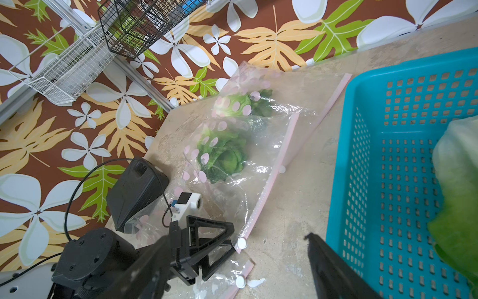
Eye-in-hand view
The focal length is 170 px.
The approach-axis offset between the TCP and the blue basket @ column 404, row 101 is 8 in.
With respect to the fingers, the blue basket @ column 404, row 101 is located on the right.
